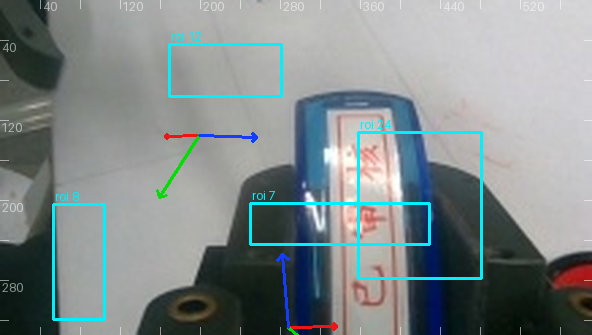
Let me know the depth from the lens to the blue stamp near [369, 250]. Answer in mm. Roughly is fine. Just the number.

82

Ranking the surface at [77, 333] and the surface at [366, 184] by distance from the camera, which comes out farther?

surface at [77, 333]

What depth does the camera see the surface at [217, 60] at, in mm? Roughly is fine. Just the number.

363

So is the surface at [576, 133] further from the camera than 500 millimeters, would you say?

nope

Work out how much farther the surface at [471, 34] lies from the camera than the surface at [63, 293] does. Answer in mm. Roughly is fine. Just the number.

107

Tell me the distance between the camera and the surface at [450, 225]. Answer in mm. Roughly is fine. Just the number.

83

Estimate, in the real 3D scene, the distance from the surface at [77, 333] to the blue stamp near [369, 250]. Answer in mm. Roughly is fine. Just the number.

204

